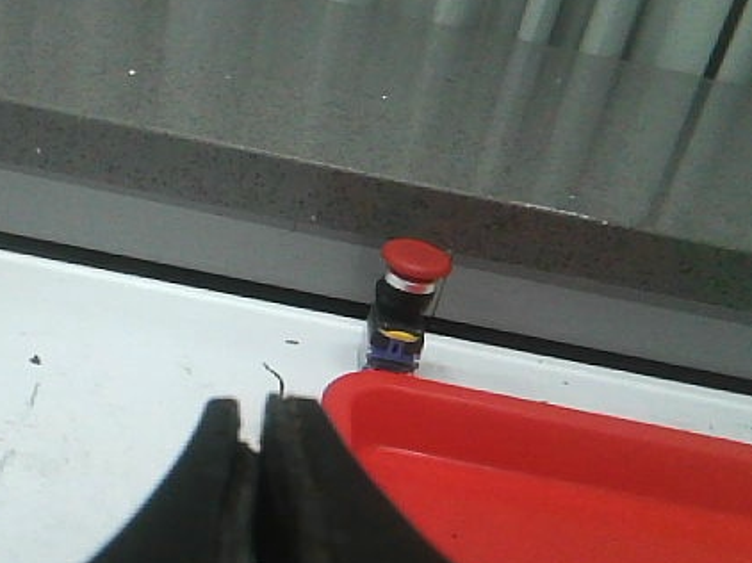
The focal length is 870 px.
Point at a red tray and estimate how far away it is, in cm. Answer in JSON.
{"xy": [670, 551], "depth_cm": 40.1}
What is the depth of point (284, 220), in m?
0.530
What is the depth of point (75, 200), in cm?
53.8
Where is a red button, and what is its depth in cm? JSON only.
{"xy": [417, 261], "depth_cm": 46.4}
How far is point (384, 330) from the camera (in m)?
0.472
